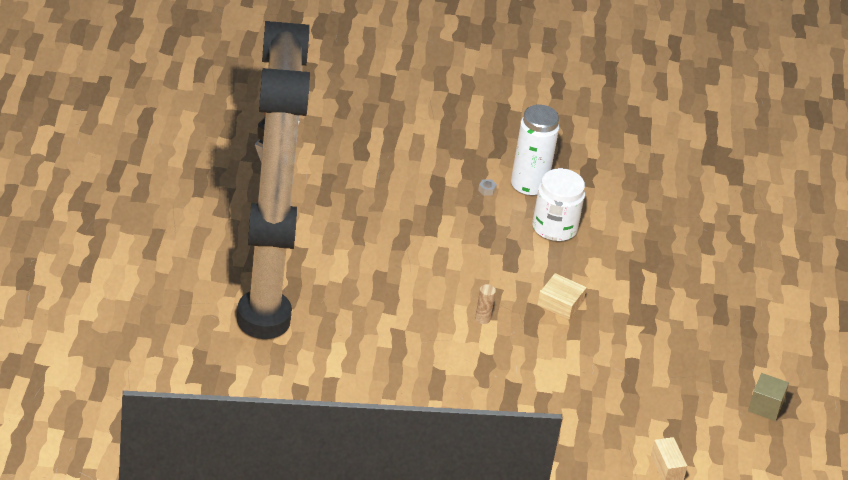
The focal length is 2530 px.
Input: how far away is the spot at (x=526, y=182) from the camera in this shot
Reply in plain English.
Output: 4.18 meters or so.
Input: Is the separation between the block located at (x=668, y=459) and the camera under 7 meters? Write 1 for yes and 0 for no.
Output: 1
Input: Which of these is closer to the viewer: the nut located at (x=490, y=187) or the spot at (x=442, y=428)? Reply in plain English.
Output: The spot at (x=442, y=428) is the nearer one.
